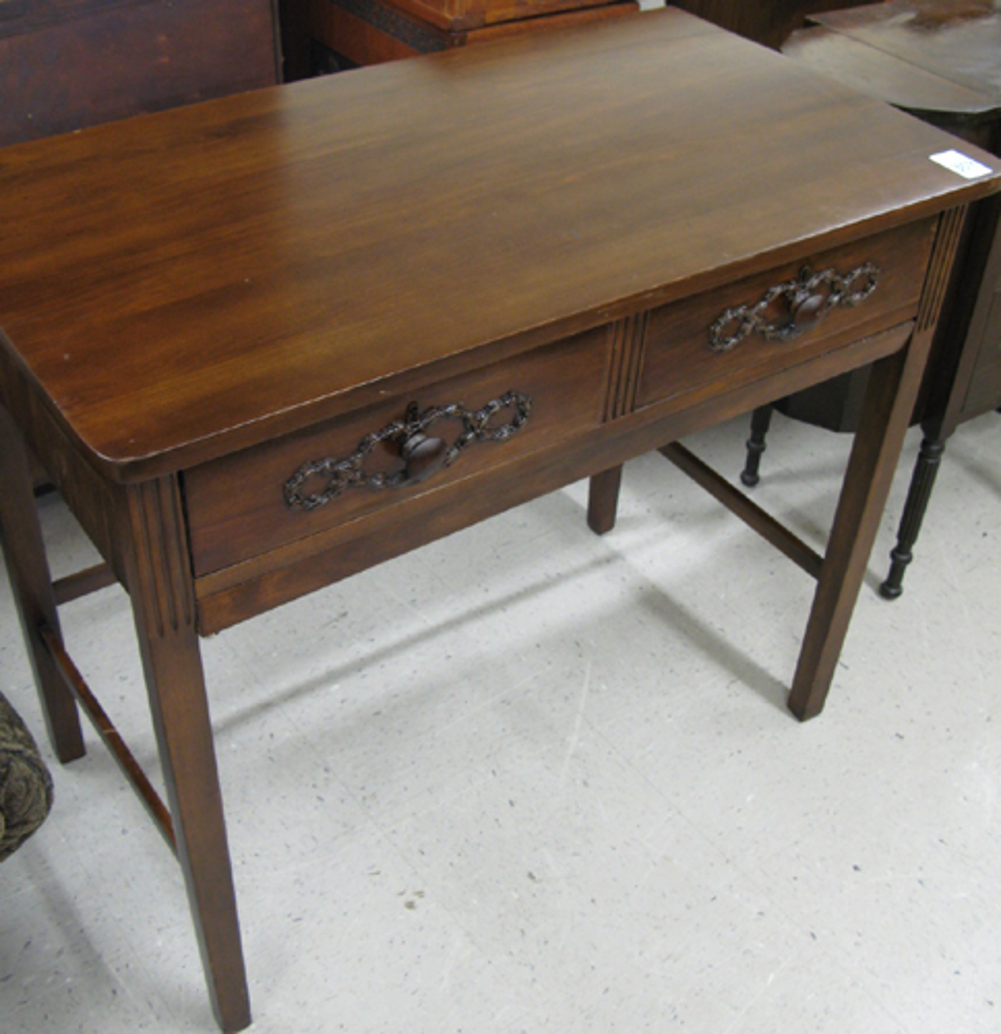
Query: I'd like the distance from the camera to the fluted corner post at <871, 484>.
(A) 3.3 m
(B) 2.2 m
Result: (B) 2.2 m
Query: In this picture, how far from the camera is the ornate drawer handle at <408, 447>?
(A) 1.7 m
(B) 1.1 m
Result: (A) 1.7 m
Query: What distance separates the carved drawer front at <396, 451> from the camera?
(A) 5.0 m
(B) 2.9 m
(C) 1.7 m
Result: (C) 1.7 m
